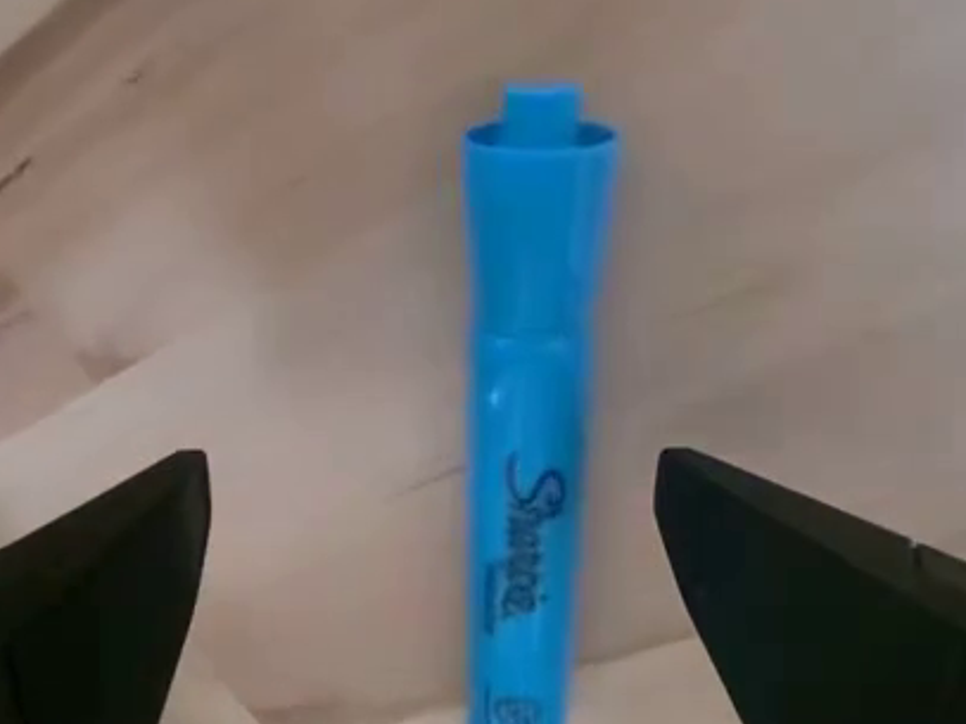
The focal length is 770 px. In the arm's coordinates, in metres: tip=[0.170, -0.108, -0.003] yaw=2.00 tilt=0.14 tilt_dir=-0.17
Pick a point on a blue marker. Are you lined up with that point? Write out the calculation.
Blue marker: at (537, 397)
Spot straight below the gripper: (443, 420)
Offset right in the picture ≈ 0.012 m
Offset up in the picture ≈ 0.016 m
Picture right, in the arm's axes = (cos(yaw), sin(yaw)) = (cos(2.00), sin(2.00)) = (-0.416, 0.909)
Picture up, in the arm's axes = (-sin(yaw), cos(yaw)) = (-0.909, -0.416)
Move = offset right × picture right + offset up × picture up = 0.012 × (-0.416, 0.909) + 0.016 × (-0.909, -0.416) = (-0.020, 0.004) m
New position = tip + move = (0.170, -0.108) + (-0.020, 0.004) = (0.150, -0.104) m
Length of the move = √((-0.020)² + 0.004²) = 0.02040 m
Lined up (within 0.02 m)? 0.02040 ≥ 0.02, so no
